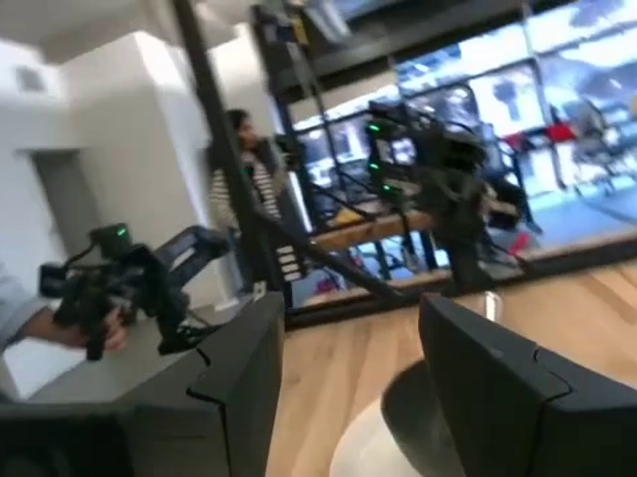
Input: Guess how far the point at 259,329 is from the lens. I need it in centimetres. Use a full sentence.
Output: The camera is separated from the point at 259,329 by 8.2 centimetres.
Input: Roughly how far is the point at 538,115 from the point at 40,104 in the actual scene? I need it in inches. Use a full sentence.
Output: The vector from the point at 538,115 to the point at 40,104 has a length of 211.1 inches.
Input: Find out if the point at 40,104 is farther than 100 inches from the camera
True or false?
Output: true
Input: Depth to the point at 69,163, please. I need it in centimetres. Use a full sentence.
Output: From where the picture was taken, the point at 69,163 is about 472.0 centimetres away.
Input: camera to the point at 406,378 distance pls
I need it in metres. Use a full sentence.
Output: The point at 406,378 sits 0.378 metres from the camera.
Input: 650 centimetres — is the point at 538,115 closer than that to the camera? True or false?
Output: true
